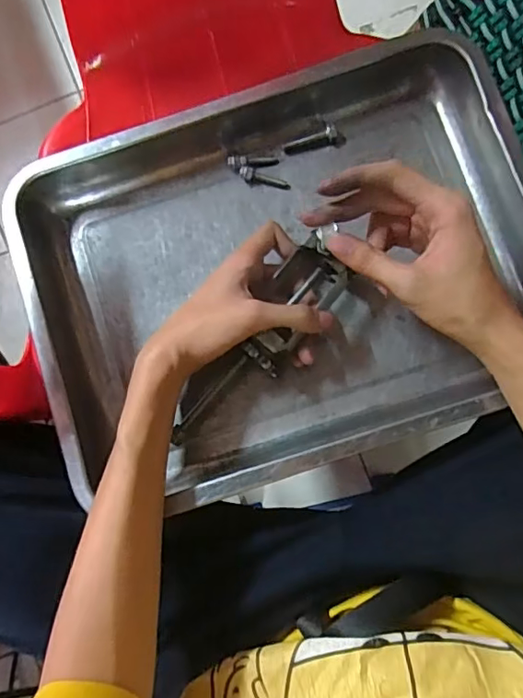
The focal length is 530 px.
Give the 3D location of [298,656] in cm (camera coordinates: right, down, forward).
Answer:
(2.6, 21.8, 37.2)

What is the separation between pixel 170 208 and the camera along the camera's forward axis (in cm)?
44.9

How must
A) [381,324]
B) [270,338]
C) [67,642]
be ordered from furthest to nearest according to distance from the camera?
[381,324] → [270,338] → [67,642]

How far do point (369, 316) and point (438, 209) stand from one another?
12.4 centimetres

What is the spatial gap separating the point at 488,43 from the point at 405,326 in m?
0.505

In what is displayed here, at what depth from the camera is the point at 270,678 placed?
37.4 centimetres

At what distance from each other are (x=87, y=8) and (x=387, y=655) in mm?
541

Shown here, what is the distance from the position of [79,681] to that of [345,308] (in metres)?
0.309

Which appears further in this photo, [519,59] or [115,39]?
[519,59]

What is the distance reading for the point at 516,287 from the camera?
41.2 cm

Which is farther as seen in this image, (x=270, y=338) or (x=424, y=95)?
(x=424, y=95)

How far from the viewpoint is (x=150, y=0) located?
17.22 inches

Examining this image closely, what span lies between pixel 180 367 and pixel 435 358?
0.668 feet

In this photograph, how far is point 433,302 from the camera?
1.059 ft

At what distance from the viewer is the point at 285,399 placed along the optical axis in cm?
42.5

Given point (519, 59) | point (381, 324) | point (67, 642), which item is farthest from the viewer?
point (519, 59)

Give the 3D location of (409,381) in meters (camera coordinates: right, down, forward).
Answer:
(0.117, 0.026, 0.416)

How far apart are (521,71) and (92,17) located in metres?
0.523

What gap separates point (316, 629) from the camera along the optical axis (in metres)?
0.409

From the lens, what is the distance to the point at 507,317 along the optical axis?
320 millimetres

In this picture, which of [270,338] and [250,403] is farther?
[250,403]

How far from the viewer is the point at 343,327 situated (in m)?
0.427

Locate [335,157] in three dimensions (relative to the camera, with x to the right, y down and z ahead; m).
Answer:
(0.063, -0.163, 0.448)
